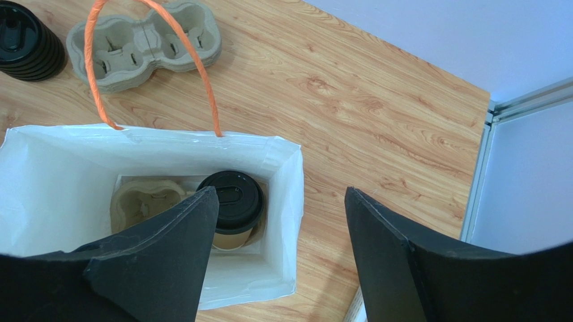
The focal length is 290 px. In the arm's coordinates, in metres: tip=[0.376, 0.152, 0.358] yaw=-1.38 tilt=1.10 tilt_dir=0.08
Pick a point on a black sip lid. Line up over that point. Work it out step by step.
Black sip lid: at (239, 192)
Where the gripper would land: (246, 209)
Offset right in the image ≈ -0.009 m
Offset up in the image ≈ 0.021 m
Image right, in the arm's axes = (cos(yaw), sin(yaw)) = (cos(-1.38), sin(-1.38)) = (0.190, -0.982)
Image up, in the arm's axes = (-sin(yaw), cos(yaw)) = (0.982, 0.190)
Move = offset right × image right + offset up × image up = -0.009 × (0.190, -0.982) + 0.021 × (0.982, 0.190) = (0.019, 0.013) m
Goal = tip + move = (0.376, 0.152) + (0.019, 0.013) = (0.395, 0.165) m
Length of the move = √(0.019² + 0.013²) = 0.023 m
Lined up before the move (within 0.02 m)? 0.023 ≥ 0.02, so no
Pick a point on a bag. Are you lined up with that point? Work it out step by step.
Bag: at (68, 163)
Where the gripper would land: (246, 209)
Offset right in the image ≈ -0.173 m
Offset up in the image ≈ 0.038 m
Image right, in the arm's axes = (cos(yaw), sin(yaw)) = (cos(-1.38), sin(-1.38)) = (0.190, -0.982)
Image up, in the arm's axes = (-sin(yaw), cos(yaw)) = (0.982, 0.190)
Move = offset right × image right + offset up × image up = -0.173 × (0.190, -0.982) + 0.038 × (0.982, 0.190) = (0.004, 0.177) m
Goal = tip + move = (0.376, 0.152) + (0.004, 0.177) = (0.380, 0.329) m
Length of the move = √(0.004² + 0.177²) = 0.177 m
Lined up (within 0.02 m)? 0.177 ≥ 0.02, so no
